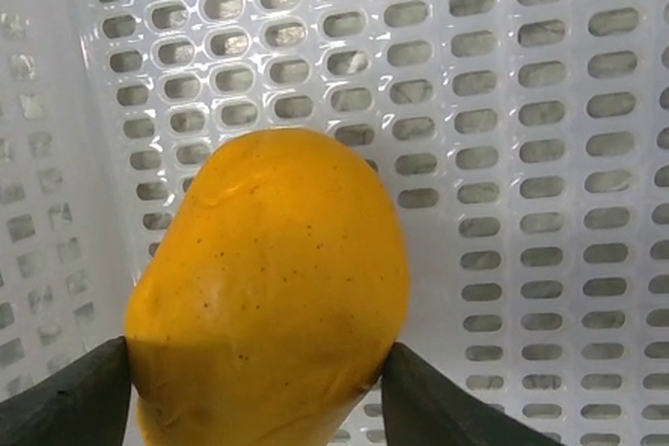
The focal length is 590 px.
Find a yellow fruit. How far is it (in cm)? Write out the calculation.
Location: (268, 309)
Edges: (158, 251), (378, 371)
Size in the image = √((378 - 158)² + (371 - 251)²) = 251 px
True size ≈ 5.6 cm
Distance = focal length · true size / size in the image = 590 · 5.6 / 251 = 13.2 cm
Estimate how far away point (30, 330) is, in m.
0.164
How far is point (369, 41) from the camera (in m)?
0.152
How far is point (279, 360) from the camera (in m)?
0.124
